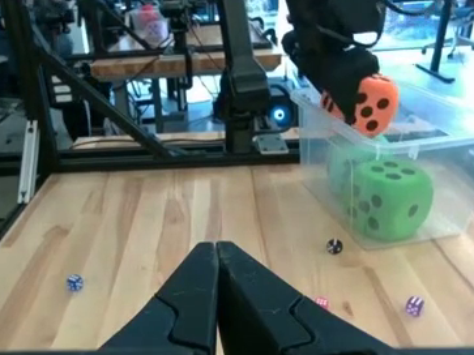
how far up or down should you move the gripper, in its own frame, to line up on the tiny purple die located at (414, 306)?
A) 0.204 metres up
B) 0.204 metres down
B
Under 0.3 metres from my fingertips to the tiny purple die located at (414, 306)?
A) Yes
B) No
B
